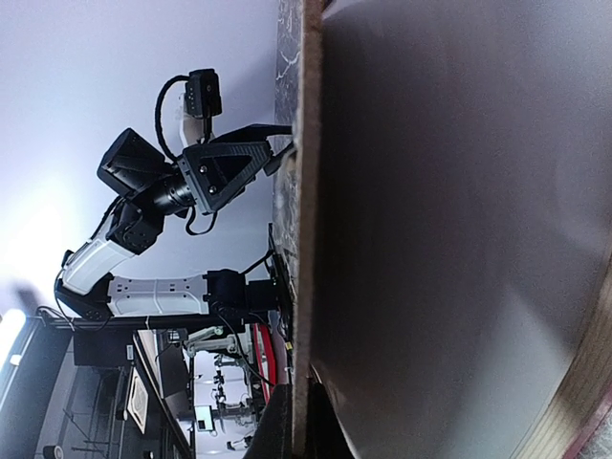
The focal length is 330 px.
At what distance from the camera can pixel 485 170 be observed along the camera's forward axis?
0.120 metres

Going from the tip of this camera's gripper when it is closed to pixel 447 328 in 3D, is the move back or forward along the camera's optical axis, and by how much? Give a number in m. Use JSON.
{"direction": "forward", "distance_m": 0.056}

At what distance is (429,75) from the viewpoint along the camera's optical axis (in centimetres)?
14.6

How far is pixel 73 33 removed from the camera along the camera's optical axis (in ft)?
1.613

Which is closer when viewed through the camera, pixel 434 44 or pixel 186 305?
pixel 434 44

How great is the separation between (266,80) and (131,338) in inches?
36.88

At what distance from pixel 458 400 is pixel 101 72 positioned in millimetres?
768

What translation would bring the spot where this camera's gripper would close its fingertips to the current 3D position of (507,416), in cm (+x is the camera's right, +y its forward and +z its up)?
(8.8, 0.9, -2.6)

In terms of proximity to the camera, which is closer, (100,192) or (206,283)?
(206,283)

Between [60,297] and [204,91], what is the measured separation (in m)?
0.438

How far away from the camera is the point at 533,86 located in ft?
0.290

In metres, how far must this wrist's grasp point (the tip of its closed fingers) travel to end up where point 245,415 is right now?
3.866

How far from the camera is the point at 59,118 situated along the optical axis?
1.859 ft

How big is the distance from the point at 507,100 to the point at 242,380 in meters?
4.409

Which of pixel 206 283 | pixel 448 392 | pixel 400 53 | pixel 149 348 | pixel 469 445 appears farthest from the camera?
pixel 149 348

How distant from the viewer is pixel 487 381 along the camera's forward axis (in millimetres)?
118

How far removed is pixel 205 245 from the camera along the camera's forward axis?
2.593 feet

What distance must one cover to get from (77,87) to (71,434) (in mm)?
3934

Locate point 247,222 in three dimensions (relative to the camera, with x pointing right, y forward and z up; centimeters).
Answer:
(-12.1, 78.5, 1.9)

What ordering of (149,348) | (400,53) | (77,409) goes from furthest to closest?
(77,409), (149,348), (400,53)

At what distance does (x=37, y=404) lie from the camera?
232.1 cm

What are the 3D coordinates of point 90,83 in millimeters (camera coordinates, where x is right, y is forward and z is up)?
(-441, 554, 312)

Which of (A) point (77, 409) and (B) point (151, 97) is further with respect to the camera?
(A) point (77, 409)

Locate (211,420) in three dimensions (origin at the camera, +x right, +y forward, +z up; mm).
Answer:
(-977, 3229, -2172)

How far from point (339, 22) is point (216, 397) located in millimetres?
4158

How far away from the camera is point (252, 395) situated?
3597mm

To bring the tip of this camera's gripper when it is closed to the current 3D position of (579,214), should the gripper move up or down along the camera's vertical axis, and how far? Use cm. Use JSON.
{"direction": "up", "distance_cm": 5.7}
